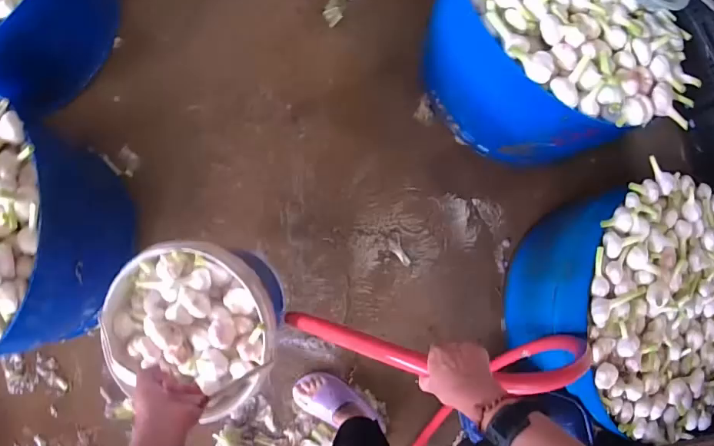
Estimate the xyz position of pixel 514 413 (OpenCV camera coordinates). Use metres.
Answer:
(0.164, 0.182, 0.424)

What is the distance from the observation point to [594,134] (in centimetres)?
88.6

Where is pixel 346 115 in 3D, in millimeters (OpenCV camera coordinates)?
(-22, -289, 1253)

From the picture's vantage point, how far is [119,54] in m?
1.236

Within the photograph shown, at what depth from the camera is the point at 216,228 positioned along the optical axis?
47.13 inches

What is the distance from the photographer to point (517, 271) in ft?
3.888

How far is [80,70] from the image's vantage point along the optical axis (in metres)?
1.155

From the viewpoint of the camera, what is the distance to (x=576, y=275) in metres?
0.930

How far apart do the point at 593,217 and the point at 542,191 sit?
271 millimetres

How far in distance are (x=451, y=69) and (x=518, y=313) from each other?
2.031 feet

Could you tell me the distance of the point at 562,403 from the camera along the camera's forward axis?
2.823 feet

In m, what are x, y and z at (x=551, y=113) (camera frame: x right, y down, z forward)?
(0.402, -0.220, 0.886)

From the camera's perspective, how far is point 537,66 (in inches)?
31.90

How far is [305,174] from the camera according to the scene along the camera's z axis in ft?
4.025

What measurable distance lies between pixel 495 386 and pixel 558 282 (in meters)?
0.584

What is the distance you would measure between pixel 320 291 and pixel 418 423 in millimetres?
457
